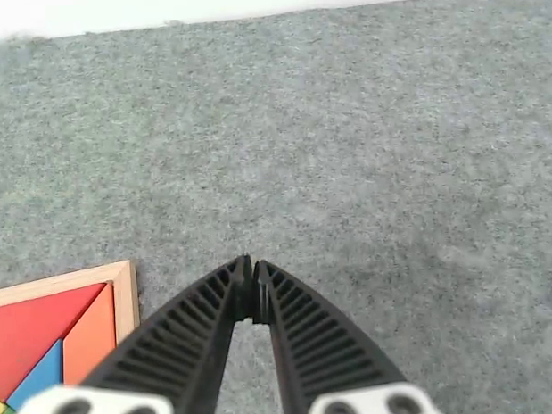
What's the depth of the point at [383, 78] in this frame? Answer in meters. Depth: 0.30 meters.
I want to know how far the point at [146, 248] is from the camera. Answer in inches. 9 inches from the camera.
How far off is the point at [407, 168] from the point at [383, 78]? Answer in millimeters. approx 83 millimeters
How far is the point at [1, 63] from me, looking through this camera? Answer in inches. 13 inches, roughly.
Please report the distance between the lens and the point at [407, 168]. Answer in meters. Around 0.26 meters.
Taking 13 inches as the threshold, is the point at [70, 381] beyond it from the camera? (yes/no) no
